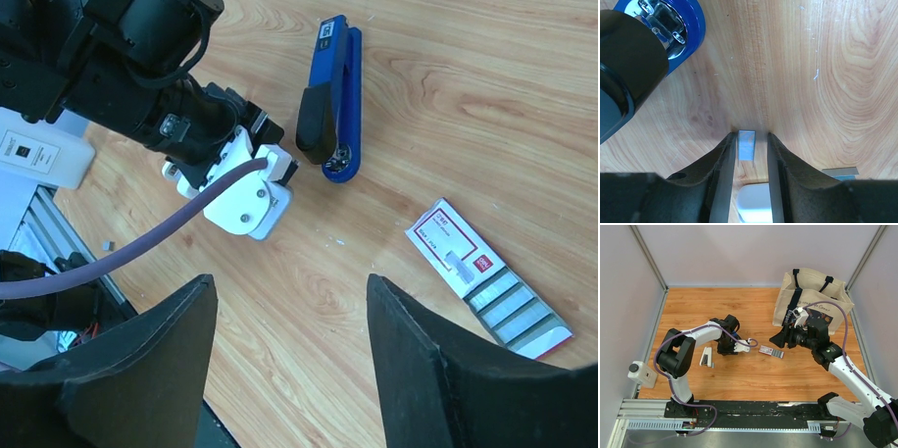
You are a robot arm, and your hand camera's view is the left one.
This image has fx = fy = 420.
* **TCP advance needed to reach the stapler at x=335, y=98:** 23.3 cm.
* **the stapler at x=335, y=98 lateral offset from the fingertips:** Right: 3.8 cm.
